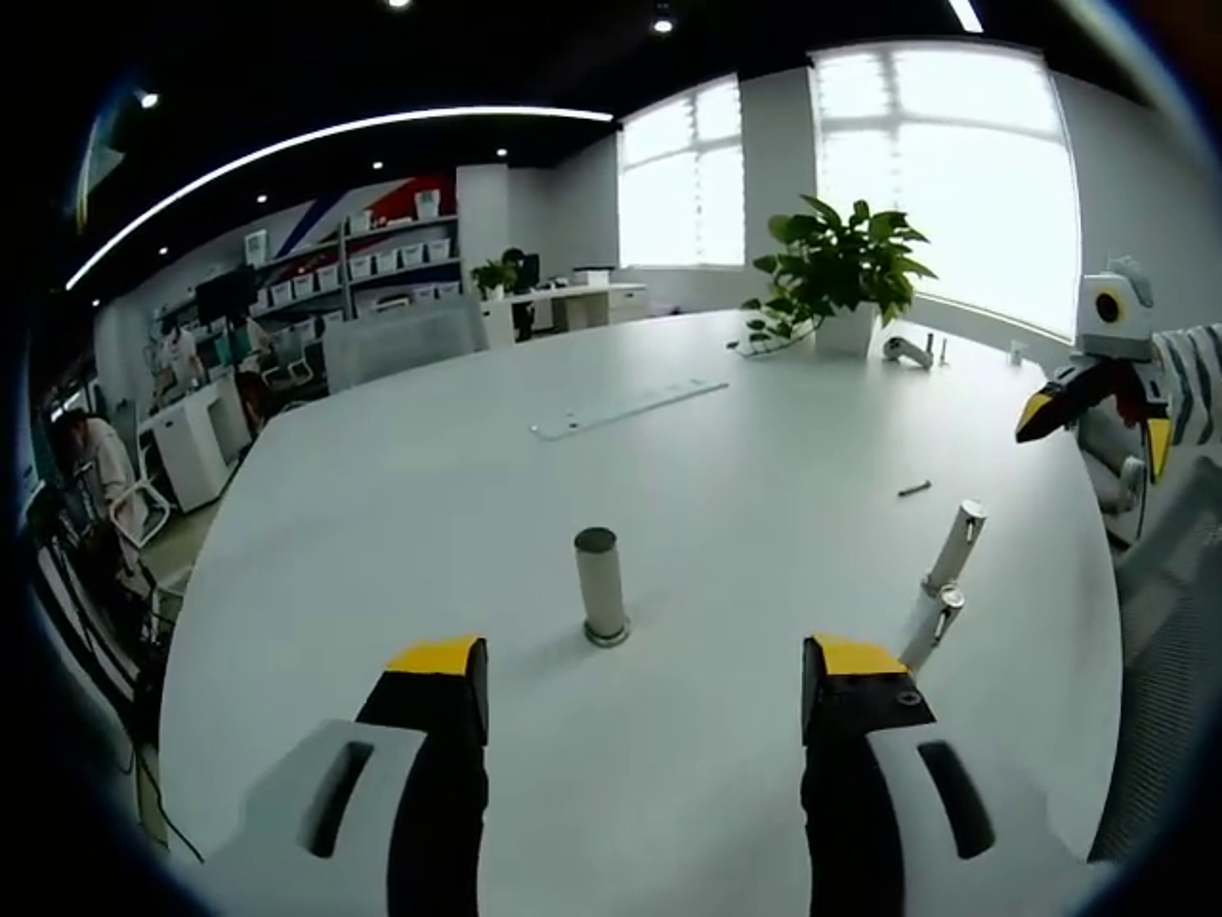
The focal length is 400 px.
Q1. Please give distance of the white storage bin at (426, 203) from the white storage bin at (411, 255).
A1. 692 mm.

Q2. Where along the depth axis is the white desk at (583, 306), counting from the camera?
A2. 3347 mm.

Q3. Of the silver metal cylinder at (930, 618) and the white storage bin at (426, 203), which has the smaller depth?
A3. The silver metal cylinder.

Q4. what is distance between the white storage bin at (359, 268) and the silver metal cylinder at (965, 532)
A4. 5335 mm.

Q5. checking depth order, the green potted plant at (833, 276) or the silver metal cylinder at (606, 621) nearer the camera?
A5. The silver metal cylinder.

